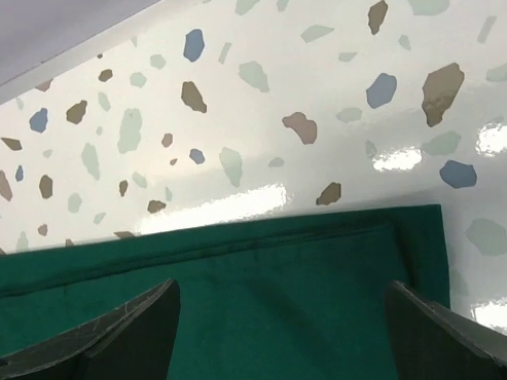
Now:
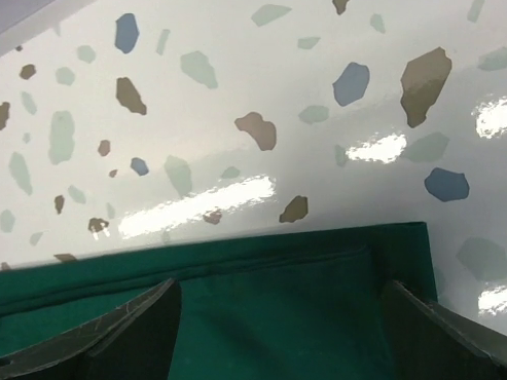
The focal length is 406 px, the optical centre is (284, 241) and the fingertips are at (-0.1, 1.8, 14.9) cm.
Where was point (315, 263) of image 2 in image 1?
[346, 237]
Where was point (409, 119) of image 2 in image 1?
[428, 120]
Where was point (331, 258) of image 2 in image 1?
[360, 233]
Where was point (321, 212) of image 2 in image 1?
[352, 196]
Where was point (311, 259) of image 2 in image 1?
[342, 234]
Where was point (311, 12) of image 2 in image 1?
[350, 32]
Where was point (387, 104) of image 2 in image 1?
[410, 107]
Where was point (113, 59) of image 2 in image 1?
[181, 66]
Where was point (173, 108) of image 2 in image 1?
[230, 107]
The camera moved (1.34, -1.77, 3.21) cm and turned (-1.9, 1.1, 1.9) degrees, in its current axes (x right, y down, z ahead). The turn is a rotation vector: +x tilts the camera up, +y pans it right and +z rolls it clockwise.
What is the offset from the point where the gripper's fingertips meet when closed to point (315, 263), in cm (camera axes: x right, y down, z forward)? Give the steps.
In image 1: (346, 237)
Lens distortion: small
Without the rotation = (346, 237) rotated by (1.9, -1.1, -1.9) degrees = (338, 222)
Shift in y = 222 - 263 = -41 px
Pixels from centre = 222 - 241 = -19 px
Depth = (focal length · move down - pixels from centre · move ahead) / shift = (406 · (-1.77) - (-19) · 3.21) / (-41) = (-718.62 - (-60.99)) / (-41) = -657.63 / (-41) = 16.0 cm
Right of the camera = (x - centre x) · depth / focal length = (315 - 284) · 16.0 / 406 = 1.2 cm
Down from the camera = (y - centre y) · depth / focal length = (263 - 241) · 16.0 / 406 = 0.9 cm
Offset = (right, down, depth) - fingertips = (1.2, 0.9, 16.0) - (-0.1, 1.8, 14.9) = (1.3, -0.9, 1.1) cm
Between the fingers? maybe
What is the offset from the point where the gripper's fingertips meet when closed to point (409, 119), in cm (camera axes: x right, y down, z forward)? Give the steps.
In image 1: (428, 120)
Lens distortion: small
Without the rotation = (428, 120) rotated by (1.9, -1.1, -1.9) degrees = (416, 101)
Shift in y = 101 - 119 = -18 px
Pixels from centre = 101 - 241 = -140 px
Depth = (focal length · move down - pixels from centre · move ahead) / shift = (406 · (-1.77) - (-140) · 3.21) / (-18) = (-718.62 - (-449.4)) / (-18) = -269.22 / (-18) = 15.0 cm
Right of the camera = (x - centre x) · depth / focal length = (409 - 284) · 15.0 / 406 = 4.6 cm
Down from the camera = (y - centre y) · depth / focal length = (119 - 241) · 15.0 / 406 = -4.5 cm
Offset = (right, down, depth) - fingertips = (4.6, -4.5, 15.0) - (-0.1, 1.8, 14.9) = (4.7, -6.3, 0.1) cm
Between the fingers? no
